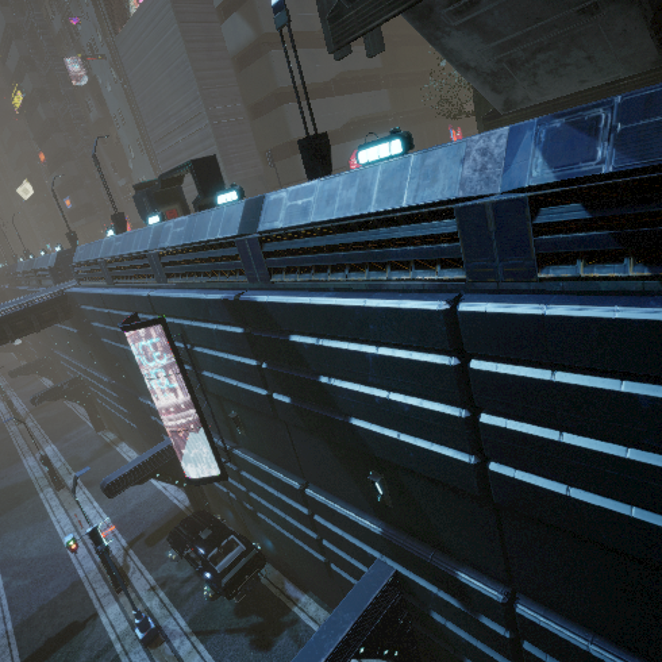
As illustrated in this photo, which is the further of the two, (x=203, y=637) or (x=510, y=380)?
(x=203, y=637)

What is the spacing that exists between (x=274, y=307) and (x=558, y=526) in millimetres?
6466

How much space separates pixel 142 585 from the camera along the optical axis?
1881cm

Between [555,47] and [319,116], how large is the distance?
1913cm

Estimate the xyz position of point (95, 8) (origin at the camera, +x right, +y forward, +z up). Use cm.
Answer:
(-1934, 3286, 2640)

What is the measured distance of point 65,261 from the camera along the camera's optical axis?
28.0 meters

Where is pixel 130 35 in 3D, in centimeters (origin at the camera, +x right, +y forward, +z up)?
(-1407, 2832, 2068)

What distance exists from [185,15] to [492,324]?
28.8 metres

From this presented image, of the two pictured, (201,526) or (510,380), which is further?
(201,526)

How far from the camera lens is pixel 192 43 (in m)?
25.1

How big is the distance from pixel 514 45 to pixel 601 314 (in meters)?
9.26

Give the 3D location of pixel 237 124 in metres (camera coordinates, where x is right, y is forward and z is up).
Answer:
(-6.31, 27.73, 13.78)

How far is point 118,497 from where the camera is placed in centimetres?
2514

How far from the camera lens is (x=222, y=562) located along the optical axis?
16.5 meters

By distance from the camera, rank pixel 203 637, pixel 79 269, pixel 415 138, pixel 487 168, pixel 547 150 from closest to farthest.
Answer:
1. pixel 547 150
2. pixel 487 168
3. pixel 203 637
4. pixel 79 269
5. pixel 415 138

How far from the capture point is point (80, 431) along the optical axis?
3494 centimetres

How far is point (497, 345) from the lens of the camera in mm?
6184

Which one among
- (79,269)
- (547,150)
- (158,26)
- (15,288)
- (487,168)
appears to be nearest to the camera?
(547,150)

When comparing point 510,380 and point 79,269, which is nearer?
point 510,380

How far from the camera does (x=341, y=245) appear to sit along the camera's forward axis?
8354 millimetres

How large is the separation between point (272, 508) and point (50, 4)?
49.9m

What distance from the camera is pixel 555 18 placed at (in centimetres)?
985

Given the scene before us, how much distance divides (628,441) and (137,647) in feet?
60.0
